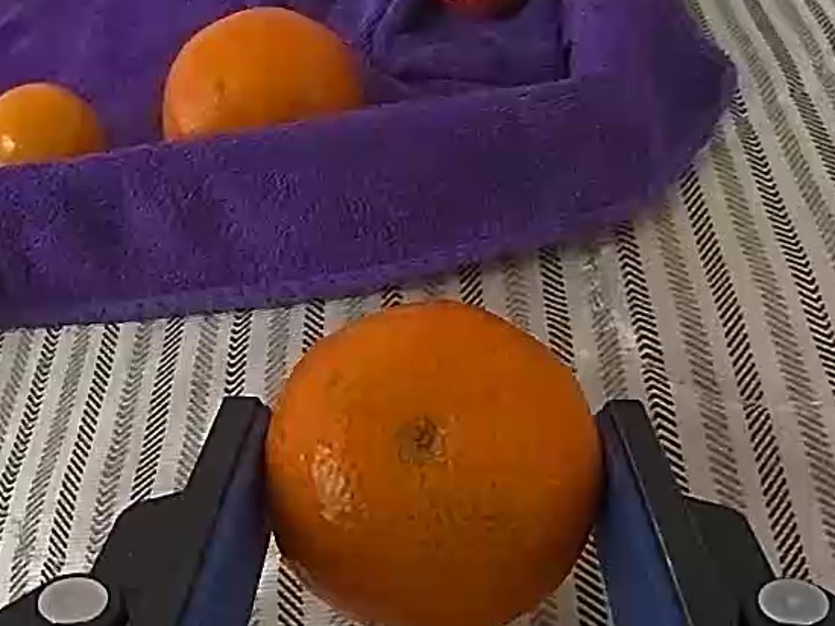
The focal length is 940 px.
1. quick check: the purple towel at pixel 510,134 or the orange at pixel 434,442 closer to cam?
the orange
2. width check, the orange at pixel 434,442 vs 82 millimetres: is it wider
no
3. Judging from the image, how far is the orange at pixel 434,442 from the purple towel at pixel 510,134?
roughly 7.6 centimetres
